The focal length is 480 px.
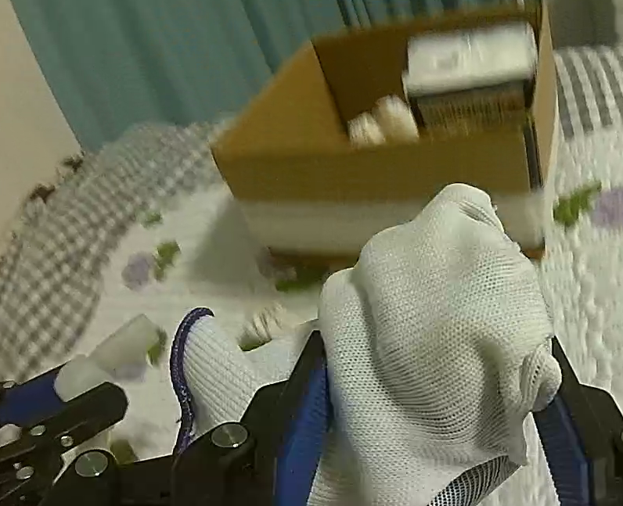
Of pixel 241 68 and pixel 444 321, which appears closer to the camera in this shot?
pixel 444 321

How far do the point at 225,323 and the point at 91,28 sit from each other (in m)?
0.895

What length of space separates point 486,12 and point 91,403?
15.09 inches

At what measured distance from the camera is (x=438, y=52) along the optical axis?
27.6 cm

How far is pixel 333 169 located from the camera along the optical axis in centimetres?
28.3

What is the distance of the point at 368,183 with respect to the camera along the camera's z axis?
0.921 feet

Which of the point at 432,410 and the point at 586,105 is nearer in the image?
the point at 432,410

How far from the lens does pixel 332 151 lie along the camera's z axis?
273 mm

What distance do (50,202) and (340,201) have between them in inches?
25.00

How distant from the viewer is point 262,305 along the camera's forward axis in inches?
14.79

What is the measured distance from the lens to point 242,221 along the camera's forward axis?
1.437 ft

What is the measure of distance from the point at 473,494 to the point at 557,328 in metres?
0.185

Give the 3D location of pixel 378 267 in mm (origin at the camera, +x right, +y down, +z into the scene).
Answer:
(16, 4, 115)

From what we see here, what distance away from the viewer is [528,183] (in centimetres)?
24.4

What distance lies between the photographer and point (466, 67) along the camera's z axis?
0.861ft

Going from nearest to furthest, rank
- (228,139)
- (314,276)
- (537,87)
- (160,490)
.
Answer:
(160,490)
(537,87)
(228,139)
(314,276)

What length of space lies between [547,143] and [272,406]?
0.246 m

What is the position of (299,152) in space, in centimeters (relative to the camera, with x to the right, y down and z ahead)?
(-0.8, -5.9, 28.4)

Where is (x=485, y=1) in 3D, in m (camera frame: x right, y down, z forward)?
(0.726, -1.125, 1.832)

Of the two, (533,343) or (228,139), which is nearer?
(533,343)

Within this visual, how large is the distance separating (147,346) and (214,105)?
118.8cm

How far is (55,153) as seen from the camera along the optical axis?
2.661 feet

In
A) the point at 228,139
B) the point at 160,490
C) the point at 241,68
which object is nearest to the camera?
the point at 160,490
